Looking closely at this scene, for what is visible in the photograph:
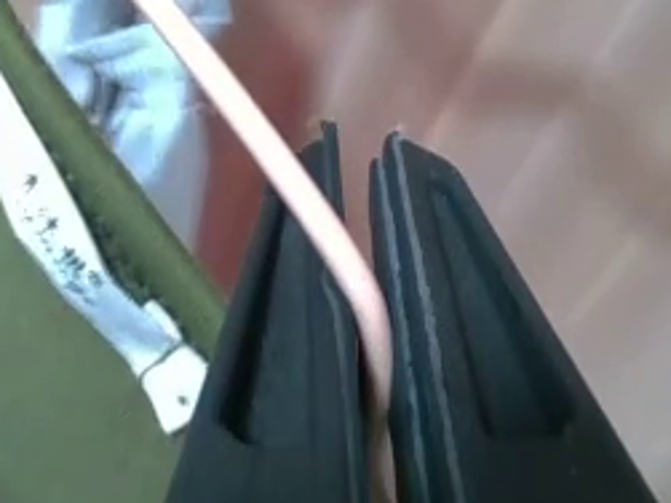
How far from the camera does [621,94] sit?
647 mm

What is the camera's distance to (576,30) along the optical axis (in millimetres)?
638

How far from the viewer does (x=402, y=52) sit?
27.99 inches

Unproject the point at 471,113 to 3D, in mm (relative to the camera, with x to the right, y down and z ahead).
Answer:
(111, -113, 711)

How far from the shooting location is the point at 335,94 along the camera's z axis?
30.13 inches

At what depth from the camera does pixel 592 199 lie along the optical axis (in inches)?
27.60

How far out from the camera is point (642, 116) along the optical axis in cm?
64.9

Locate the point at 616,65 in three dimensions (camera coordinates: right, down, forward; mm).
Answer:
(206, -137, 638)

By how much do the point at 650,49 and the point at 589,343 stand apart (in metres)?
0.27

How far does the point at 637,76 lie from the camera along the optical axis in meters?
0.64

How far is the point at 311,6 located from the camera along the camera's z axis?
2.384 ft

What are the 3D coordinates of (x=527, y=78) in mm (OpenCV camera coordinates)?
(149, -134, 674)

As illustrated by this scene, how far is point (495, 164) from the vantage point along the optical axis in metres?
0.72
